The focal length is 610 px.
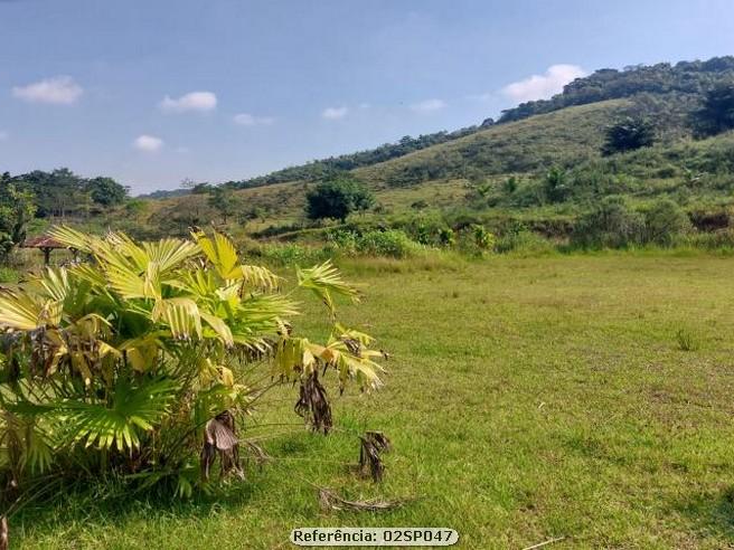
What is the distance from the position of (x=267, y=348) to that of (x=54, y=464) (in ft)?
3.55

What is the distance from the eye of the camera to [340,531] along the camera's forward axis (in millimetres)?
2494

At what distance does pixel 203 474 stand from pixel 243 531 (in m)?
0.30

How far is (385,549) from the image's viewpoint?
238cm

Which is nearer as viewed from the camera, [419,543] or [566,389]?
[419,543]

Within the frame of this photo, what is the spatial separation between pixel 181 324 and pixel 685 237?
16.8 metres

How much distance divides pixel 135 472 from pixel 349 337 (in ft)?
3.79

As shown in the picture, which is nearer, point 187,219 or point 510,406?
point 510,406

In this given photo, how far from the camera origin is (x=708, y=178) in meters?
27.1

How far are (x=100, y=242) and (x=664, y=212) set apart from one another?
18273 millimetres

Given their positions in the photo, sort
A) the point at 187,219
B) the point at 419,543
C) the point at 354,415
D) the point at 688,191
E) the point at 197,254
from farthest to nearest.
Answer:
the point at 187,219, the point at 688,191, the point at 354,415, the point at 197,254, the point at 419,543

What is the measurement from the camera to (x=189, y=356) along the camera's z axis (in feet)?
8.50

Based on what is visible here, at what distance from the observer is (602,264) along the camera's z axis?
1415 cm

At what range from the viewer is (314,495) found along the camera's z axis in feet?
9.27

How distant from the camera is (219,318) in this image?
2.58 m

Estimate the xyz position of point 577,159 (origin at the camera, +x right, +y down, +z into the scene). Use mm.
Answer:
(15669, -8601, 44741)

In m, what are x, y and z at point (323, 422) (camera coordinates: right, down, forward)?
(-0.19, 0.64, 2.63)

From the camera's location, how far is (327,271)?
3.28 metres

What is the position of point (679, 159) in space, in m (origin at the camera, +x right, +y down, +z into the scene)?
(17.18, -6.36, 33.00)

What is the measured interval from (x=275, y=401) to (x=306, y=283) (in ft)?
5.60

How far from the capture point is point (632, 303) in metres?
8.37

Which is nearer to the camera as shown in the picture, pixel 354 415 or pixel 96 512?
pixel 96 512

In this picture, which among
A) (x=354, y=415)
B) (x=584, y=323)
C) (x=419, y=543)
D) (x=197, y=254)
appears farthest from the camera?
(x=584, y=323)
